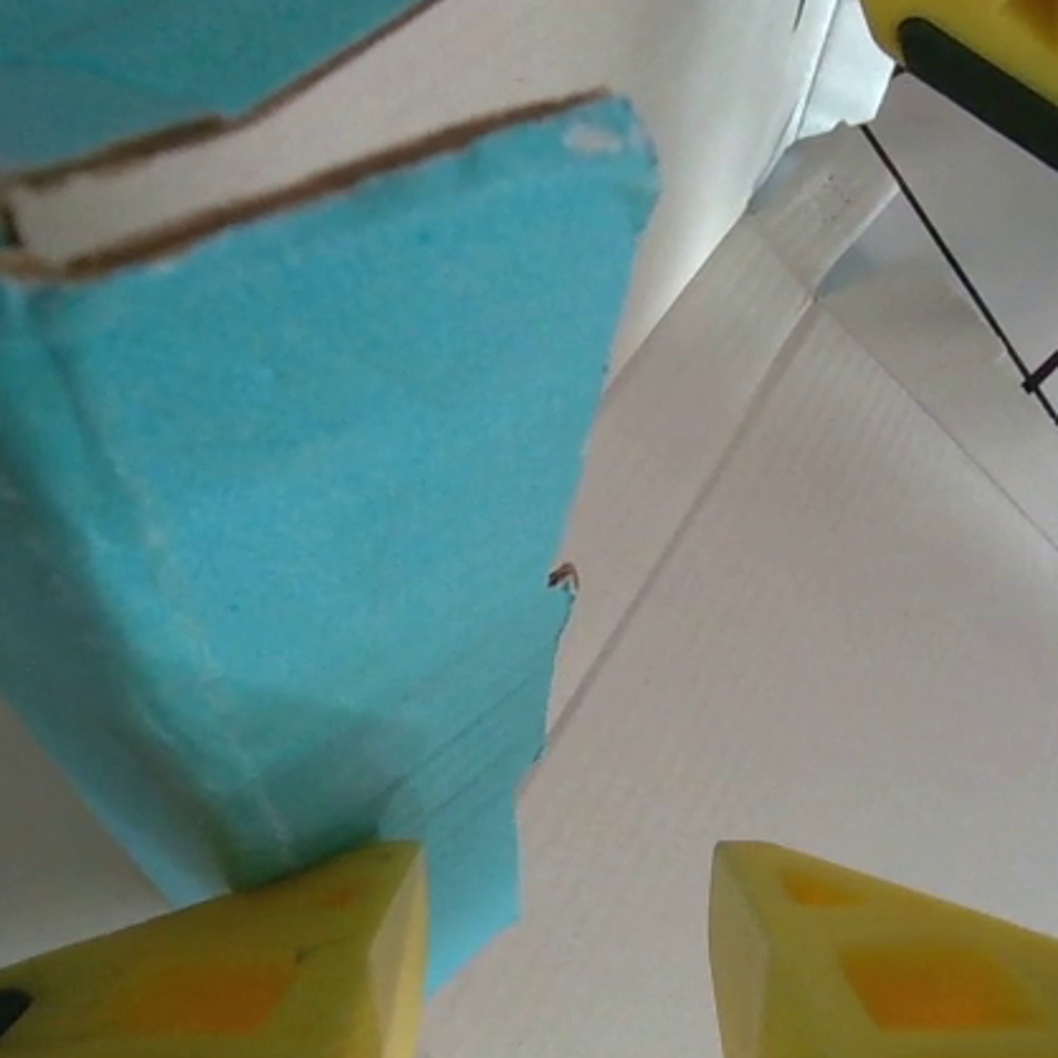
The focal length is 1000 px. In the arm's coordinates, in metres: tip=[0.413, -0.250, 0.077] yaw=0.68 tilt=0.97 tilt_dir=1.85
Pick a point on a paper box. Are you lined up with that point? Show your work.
Paper box: pixel (856, 672)
Where the gripper would land if lowered straight down: (332, 912)
Gap right in the picture ≈ 0.113 m
Gap up in the picture ≈ 0.050 m
Picture right, in the arm's axes = (cos(yaw), sin(yaw)) = (cos(0.68), sin(0.68)) = (0.778, 0.629)
Picture up, in the arm's axes = (-sin(yaw), cos(yaw)) = (-0.629, 0.778)
Move = gap right * picture right + gap up * picture up = 0.113 * (0.778, 0.629) + 0.050 * (-0.629, 0.778) = (0.056, 0.110) m
New position = tip + move = (0.413, -0.250) + (0.056, 0.110) = (0.469, -0.140) m
Distance to move = sqrt(0.056^2 + 0.110^2) = 0.123 m
Lined up (within 0.02 m)? 0.123 >= 0.02, so no
